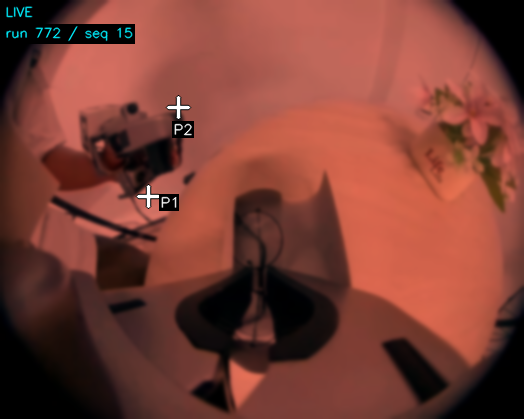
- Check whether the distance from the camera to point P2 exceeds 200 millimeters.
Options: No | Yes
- Yes
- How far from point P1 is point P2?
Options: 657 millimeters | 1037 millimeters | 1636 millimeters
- 657 millimeters
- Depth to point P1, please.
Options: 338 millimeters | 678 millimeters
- 678 millimeters
